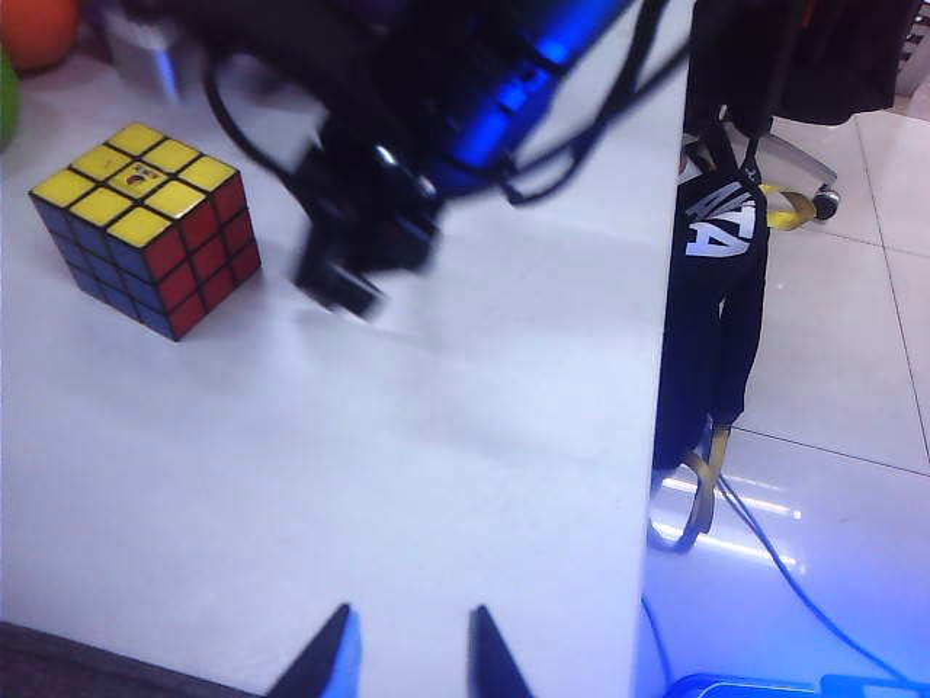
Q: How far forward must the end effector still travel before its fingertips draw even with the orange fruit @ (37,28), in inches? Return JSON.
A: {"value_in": 12.9}
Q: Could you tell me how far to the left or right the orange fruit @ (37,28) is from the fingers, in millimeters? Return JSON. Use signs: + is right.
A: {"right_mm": -232}
